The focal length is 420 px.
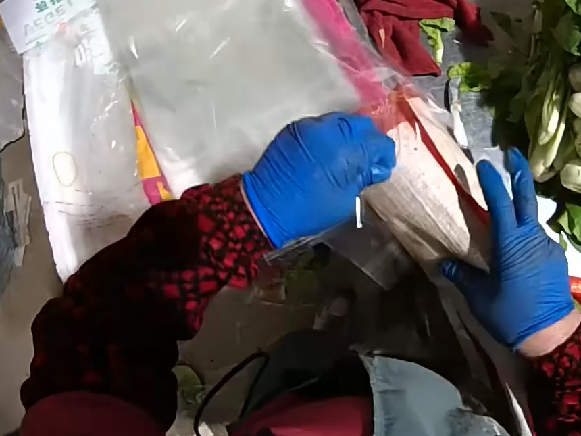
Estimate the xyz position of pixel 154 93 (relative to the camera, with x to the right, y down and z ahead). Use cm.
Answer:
(-18.6, -15.9, 51.6)

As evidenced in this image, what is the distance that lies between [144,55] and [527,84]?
521 mm

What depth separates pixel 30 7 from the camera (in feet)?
1.776

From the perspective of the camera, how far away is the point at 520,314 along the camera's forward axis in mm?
267

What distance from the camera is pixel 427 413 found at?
0.904ft

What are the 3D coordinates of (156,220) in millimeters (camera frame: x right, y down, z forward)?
(-99, 3, 294)

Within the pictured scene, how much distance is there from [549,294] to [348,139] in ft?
0.622

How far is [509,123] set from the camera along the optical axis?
1.557 feet

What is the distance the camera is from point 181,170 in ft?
1.600

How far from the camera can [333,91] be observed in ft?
1.540

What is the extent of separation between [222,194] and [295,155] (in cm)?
6.0

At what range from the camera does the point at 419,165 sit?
32.7 cm

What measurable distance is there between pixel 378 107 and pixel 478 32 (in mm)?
281

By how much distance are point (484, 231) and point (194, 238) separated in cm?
22.3

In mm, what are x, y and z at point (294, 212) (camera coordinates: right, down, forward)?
(3, -4, 289)

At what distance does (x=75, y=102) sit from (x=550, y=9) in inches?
25.55

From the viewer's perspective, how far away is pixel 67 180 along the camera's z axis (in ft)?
1.694

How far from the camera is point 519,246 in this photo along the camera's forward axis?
0.905 feet
